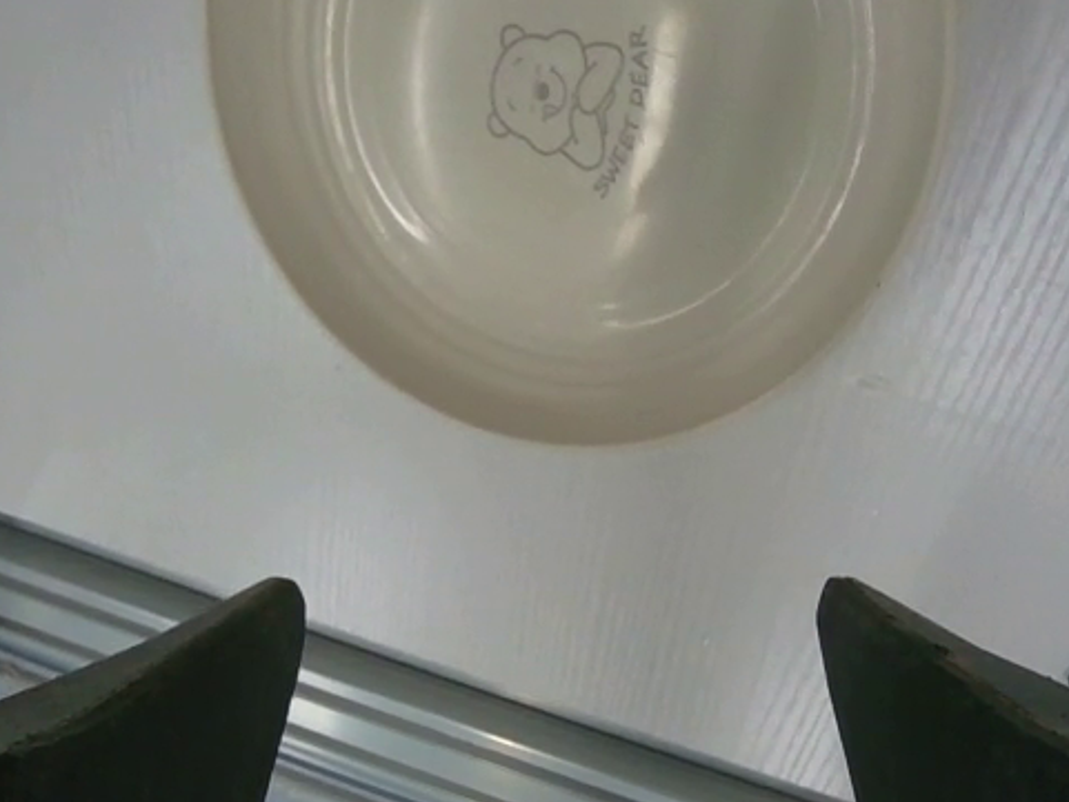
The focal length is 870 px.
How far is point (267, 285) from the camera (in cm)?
30.1
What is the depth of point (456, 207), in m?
0.266
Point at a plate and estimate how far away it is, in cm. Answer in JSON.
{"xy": [583, 178], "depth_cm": 25.1}
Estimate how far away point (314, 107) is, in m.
0.257
